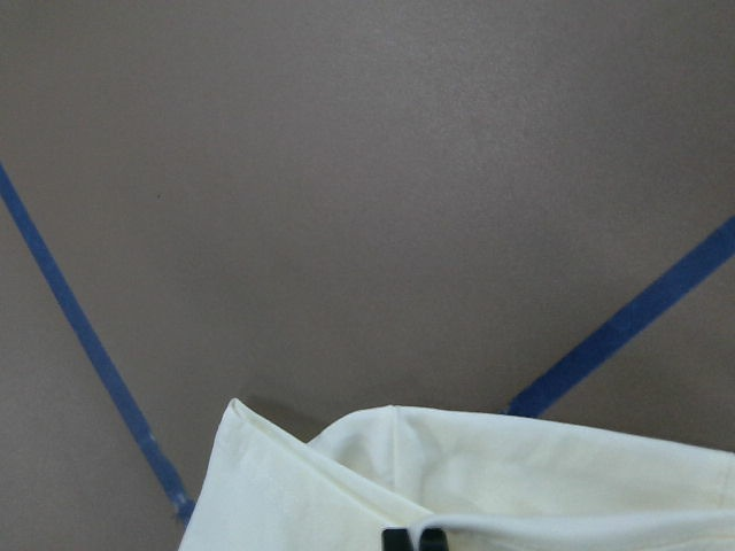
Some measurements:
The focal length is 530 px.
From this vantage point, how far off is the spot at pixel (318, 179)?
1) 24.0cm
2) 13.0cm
1) 24.0cm
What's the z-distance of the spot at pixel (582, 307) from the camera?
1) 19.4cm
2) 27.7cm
1) 19.4cm
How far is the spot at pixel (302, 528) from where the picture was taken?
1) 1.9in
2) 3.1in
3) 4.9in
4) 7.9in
4) 7.9in
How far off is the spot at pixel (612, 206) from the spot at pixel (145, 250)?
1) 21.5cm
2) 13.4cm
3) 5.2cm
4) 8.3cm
1) 21.5cm
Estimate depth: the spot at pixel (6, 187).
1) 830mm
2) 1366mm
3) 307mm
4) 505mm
3) 307mm
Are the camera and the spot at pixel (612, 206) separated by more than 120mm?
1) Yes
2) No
1) Yes
